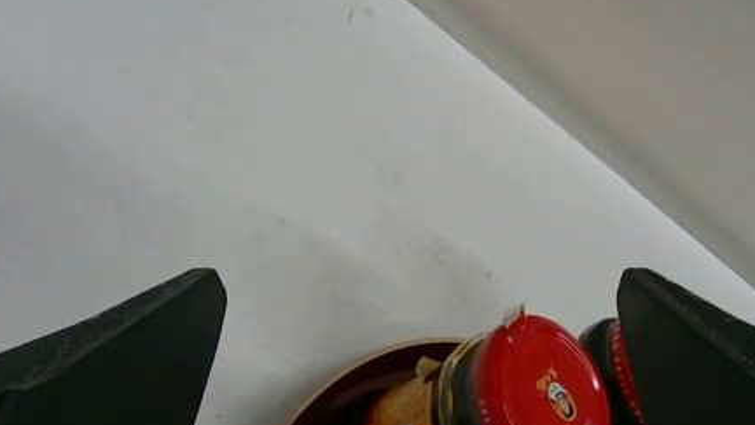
Along the tool axis, the red-lidded jar seen at [602, 338] sits beyond the tool tip by 7 cm.
To reach the red-lidded jar seen at [602, 338], the hand has to go right.
